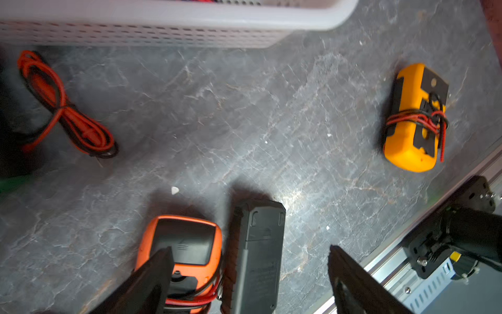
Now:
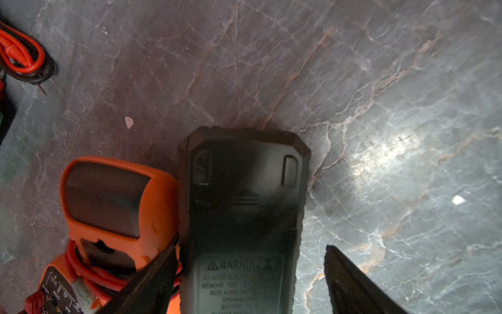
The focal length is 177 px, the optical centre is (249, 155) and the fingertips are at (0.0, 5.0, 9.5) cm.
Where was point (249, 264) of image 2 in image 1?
[266, 266]
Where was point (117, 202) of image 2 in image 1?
[196, 244]
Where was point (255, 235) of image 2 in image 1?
[269, 250]
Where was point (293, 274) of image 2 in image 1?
[280, 270]
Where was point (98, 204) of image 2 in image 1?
[182, 247]
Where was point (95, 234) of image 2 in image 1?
[176, 267]
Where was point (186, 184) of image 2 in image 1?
[246, 226]
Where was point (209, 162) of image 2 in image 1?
[257, 216]
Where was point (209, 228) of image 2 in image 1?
[253, 248]
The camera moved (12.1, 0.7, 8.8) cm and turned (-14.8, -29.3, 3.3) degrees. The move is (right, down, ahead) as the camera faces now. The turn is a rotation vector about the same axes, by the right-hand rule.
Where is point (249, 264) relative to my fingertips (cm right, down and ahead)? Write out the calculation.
In image 1: (266, 266)
Lens distortion: small
Corrected for the turn = (266, 266) rotated by (14.8, 29.3, -3.3) degrees = (369, 221)
Shift in x = 369 - 249 = 120 px
Pixels from centre = 369 - 249 = 120 px
Depth = (focal length * move right - pixels from centre * move ahead) / shift = (177 * 12.1 - 120 * 8.8) / 120 = (2141.7 - 1056) / 120 = 1085.7 / 120 = 9.0 cm
Right of the camera ≈ 0.0 cm
Down from the camera ≈ 5.2 cm
Offset = (right, down, depth) - fingertips = (0.0, 5.2, 9.0) - (0.0, 5.0, 9.5) = (0.0, 0.2, -0.5) cm
Between the fingers? yes
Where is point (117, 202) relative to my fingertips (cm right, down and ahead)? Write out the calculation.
In image 1: (196, 244)
Lens distortion: small
Corrected for the turn = (196, 244) rotated by (14.8, 29.3, -3.3) degrees = (293, 191)
Shift in x = 293 - 117 = 176 px
Pixels from centre = 293 - 249 = 44 px
Depth = (focal length * move right - pixels from centre * move ahead) / shift = (177 * 12.1 - 44 * 8.8) / 176 = (2141.7 - 387.2) / 176 = 1754.5 / 176 = 10.0 cm
Right of the camera = (x - centre x) * depth / focal length = (117 - 249) * 10.0 / 177 = -7.5 cm
Down from the camera = (y - centre y) * depth / focal length = (202 - 155) * 10.0 / 177 = 2.7 cm
Offset = (right, down, depth) - fingertips = (-7.5, 2.7, 10.0) - (0.0, 5.0, 9.5) = (-7.5, -2.3, 0.5) cm
Between the fingers? no
